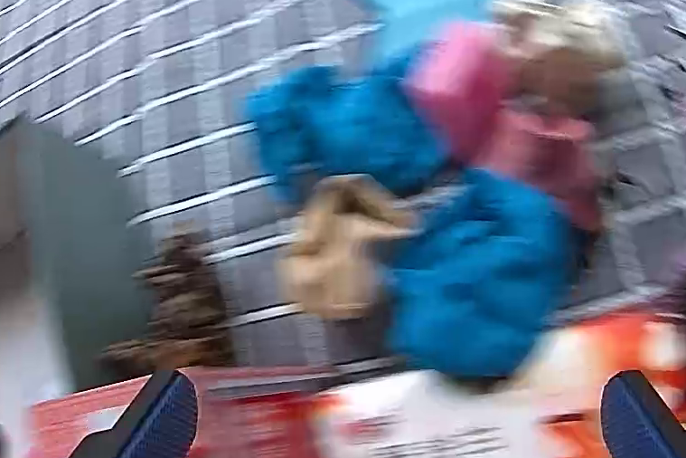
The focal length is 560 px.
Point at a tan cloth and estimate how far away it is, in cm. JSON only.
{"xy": [328, 271], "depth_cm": 23.8}
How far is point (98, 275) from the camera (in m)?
0.27
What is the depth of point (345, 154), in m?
0.28
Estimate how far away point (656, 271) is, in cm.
26.3
